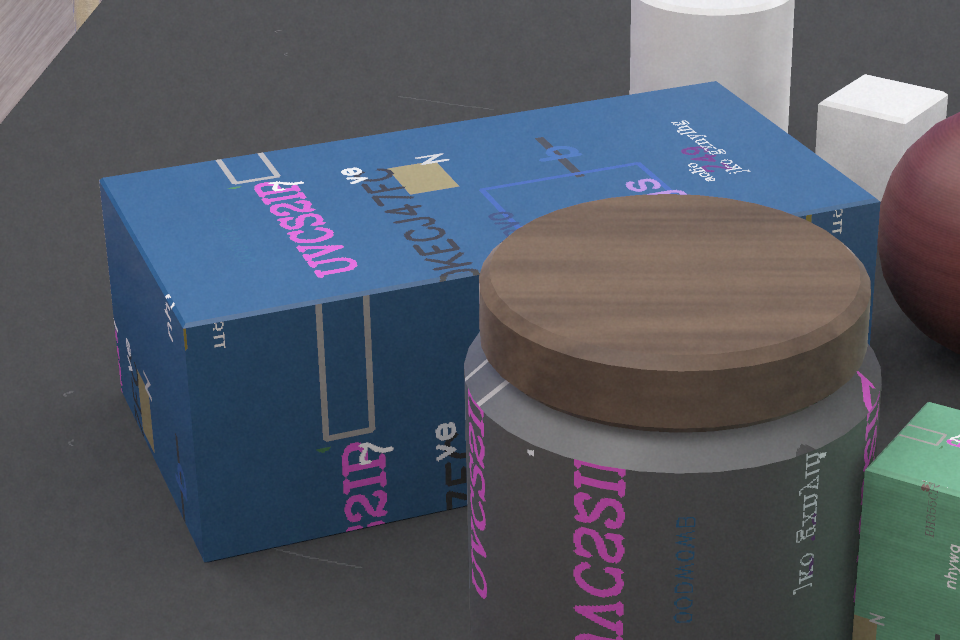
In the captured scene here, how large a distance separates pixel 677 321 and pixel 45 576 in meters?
0.18

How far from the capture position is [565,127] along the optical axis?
1.786 ft

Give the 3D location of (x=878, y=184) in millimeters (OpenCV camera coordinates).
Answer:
(119, -40, 642)

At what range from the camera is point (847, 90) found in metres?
0.65

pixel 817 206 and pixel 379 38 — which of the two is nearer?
pixel 817 206

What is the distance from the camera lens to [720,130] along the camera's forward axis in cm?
54.1

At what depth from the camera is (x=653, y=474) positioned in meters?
0.36

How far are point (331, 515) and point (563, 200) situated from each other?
0.09 metres

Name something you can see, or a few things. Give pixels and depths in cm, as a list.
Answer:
- block [875, 127]: 63.5 cm

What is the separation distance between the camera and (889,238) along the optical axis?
53.8 cm

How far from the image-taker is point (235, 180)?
1.699 ft

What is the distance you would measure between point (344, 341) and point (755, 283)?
0.376 ft

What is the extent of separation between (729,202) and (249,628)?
0.14m

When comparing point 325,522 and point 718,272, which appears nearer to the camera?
point 718,272

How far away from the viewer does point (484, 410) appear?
0.38m

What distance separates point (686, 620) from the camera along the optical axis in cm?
37.8

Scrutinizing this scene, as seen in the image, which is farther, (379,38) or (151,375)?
(379,38)

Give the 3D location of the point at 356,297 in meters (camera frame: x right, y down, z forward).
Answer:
(-0.027, -0.005, 0.462)
